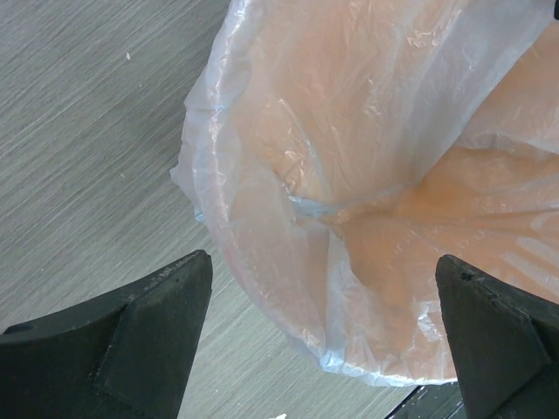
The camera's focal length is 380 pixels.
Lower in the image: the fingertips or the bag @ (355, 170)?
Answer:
the fingertips
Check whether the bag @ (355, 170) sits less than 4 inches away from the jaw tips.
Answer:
no
